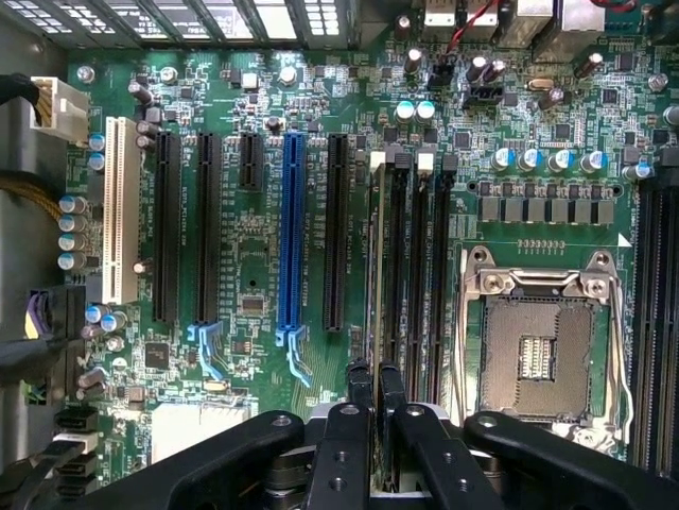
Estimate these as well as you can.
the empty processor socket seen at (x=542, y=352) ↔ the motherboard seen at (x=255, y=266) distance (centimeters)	14.2
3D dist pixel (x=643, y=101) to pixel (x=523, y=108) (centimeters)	5.5
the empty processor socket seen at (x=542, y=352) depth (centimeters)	19.4
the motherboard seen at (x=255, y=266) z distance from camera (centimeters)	20.2
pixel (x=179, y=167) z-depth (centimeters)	20.2
